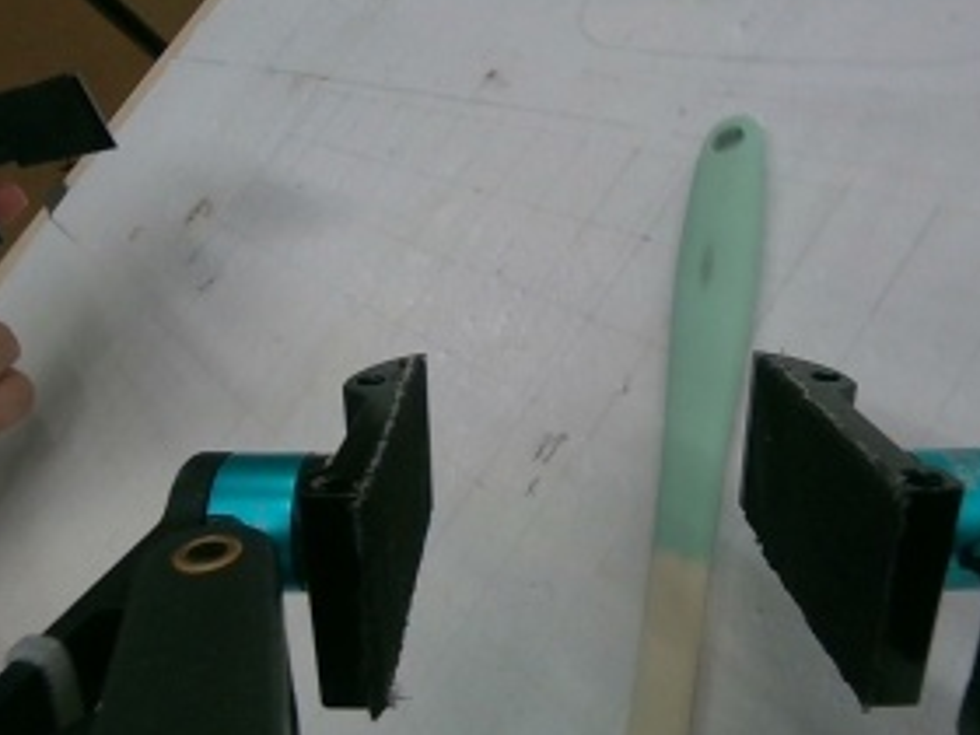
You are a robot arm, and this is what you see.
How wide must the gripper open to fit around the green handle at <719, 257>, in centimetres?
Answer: 1.7 centimetres
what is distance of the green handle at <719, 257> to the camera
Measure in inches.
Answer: 6.7 inches
